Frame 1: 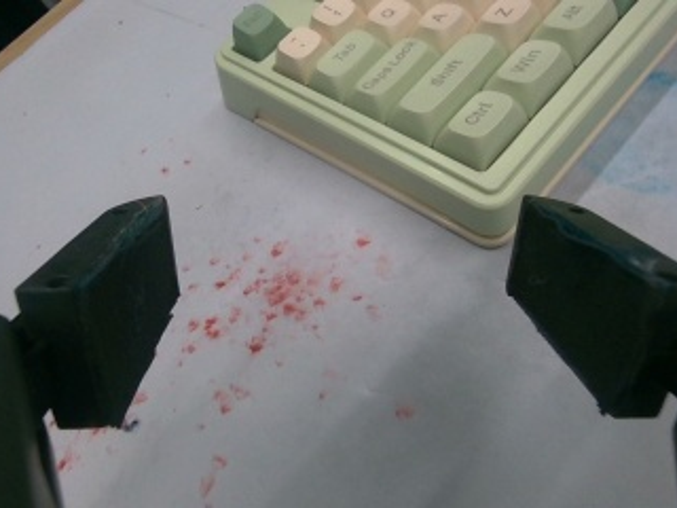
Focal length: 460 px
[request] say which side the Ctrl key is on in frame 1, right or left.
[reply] right
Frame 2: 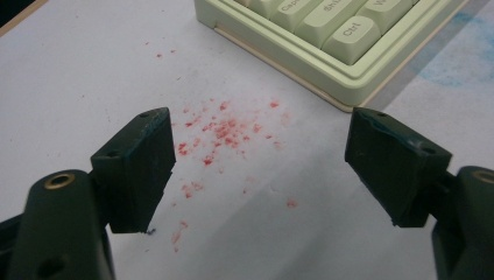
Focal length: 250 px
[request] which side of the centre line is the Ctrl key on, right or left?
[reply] right
